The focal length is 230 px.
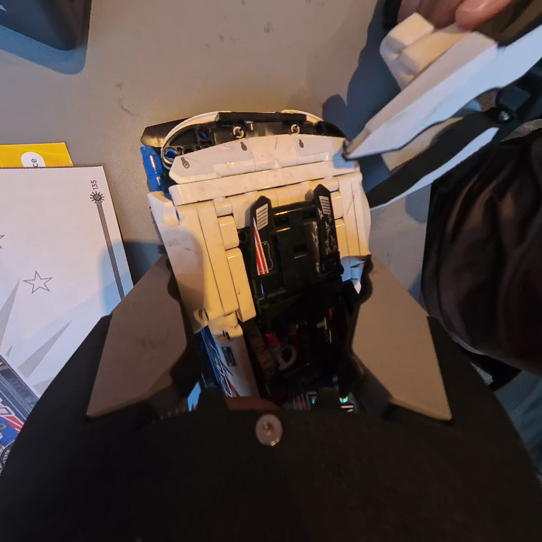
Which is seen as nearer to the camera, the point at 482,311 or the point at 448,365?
the point at 448,365

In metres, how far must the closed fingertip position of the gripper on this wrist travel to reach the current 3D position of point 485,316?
0.37

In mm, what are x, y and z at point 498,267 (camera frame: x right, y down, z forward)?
(306, -5, 305)

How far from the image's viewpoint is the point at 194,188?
3.83 inches

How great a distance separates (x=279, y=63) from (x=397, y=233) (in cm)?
17.4

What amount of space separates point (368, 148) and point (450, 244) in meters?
0.33

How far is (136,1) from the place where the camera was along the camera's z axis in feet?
0.39

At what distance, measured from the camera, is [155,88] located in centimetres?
12.7

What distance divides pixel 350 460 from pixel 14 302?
16.2 centimetres

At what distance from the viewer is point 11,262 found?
0.369ft

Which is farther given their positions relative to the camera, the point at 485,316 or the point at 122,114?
the point at 485,316

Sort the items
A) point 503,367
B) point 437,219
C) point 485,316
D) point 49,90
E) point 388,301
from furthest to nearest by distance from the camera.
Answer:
point 503,367
point 437,219
point 485,316
point 49,90
point 388,301

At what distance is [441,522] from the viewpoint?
0.04 m

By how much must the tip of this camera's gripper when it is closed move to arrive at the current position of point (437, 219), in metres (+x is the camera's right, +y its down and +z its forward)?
(0.268, -0.067, 0.213)

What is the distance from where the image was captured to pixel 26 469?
0.05 meters

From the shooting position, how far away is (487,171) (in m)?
0.32

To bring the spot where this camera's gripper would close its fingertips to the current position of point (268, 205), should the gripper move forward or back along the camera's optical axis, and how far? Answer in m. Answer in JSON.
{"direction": "back", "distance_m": 0.046}

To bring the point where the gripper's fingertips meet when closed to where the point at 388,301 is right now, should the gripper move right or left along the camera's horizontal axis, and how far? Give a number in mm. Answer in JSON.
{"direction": "right", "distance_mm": 47}

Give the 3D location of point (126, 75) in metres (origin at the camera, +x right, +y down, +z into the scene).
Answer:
(-0.077, -0.104, 0.122)

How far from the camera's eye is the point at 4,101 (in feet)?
0.35

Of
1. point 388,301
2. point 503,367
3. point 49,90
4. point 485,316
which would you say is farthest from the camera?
point 503,367

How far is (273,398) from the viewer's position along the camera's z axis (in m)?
0.12

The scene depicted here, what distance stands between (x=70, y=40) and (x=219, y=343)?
15.6 centimetres

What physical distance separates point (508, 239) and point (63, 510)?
437 millimetres

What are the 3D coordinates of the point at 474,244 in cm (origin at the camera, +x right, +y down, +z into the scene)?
(29.2, -3.8, 32.7)

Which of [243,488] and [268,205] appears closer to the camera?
[243,488]

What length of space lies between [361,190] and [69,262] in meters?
0.17
